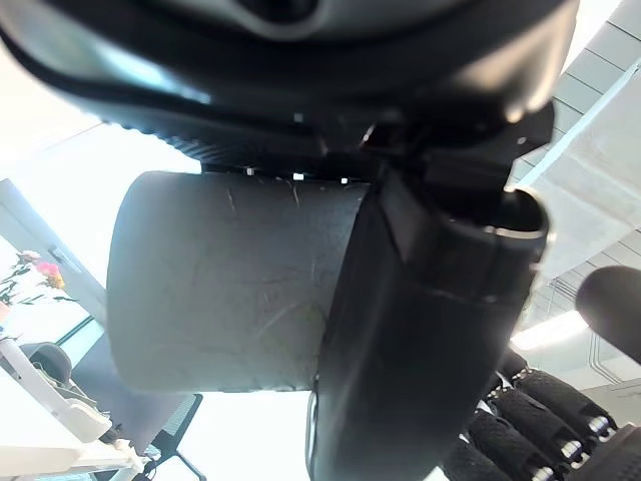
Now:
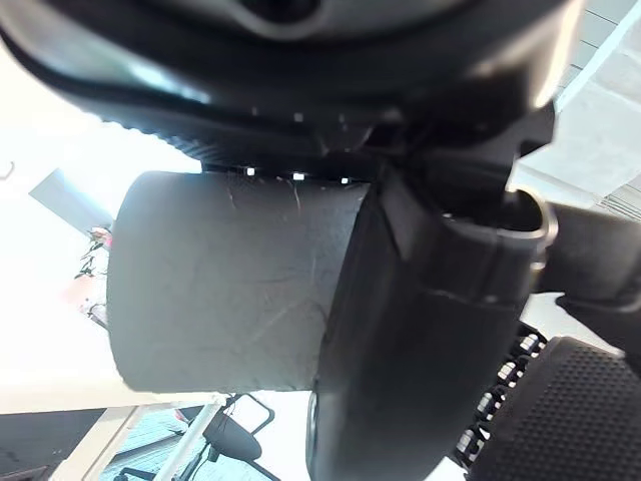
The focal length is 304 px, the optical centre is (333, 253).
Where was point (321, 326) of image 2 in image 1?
moved
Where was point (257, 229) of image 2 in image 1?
moved
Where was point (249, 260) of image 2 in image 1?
moved
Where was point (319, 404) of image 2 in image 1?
on the gripper
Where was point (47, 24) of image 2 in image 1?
on the gripper
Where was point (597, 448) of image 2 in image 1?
out of view
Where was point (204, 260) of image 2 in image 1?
moved
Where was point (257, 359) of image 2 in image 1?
moved
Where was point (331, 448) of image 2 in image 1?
on the gripper
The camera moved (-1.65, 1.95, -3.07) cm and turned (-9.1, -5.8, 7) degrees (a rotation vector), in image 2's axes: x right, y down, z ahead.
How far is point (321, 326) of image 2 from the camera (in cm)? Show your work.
Same point in image 1: it moved, so can't triangulate
Estimated depth ≈ 7.2 cm
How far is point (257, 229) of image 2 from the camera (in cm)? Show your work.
Same point in image 1: it moved, so can't triangulate
Estimated depth ≈ 7.1 cm
